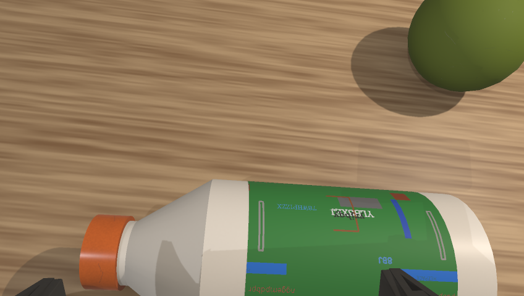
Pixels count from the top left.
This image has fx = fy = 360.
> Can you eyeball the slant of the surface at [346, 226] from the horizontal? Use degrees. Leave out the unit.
20
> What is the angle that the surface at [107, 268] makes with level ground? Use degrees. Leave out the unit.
30
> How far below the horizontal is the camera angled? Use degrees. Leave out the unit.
67
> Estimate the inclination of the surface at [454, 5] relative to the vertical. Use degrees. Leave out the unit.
41
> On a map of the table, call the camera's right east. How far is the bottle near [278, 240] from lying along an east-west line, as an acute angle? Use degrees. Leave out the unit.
2
